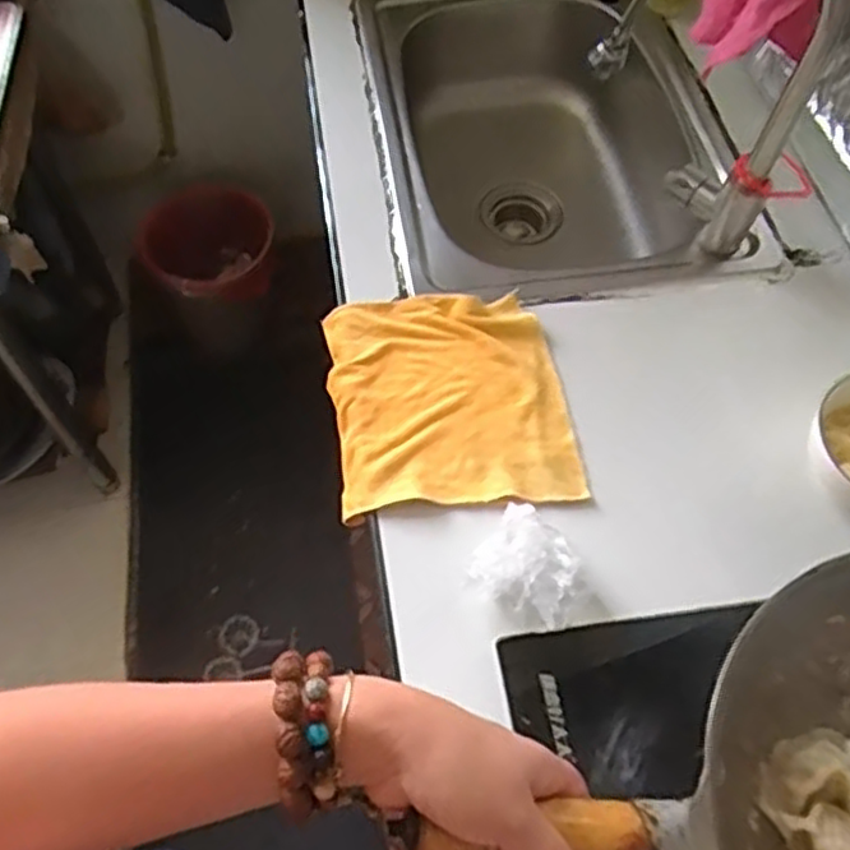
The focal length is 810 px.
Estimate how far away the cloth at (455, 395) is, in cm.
75.8
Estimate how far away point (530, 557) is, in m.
0.631
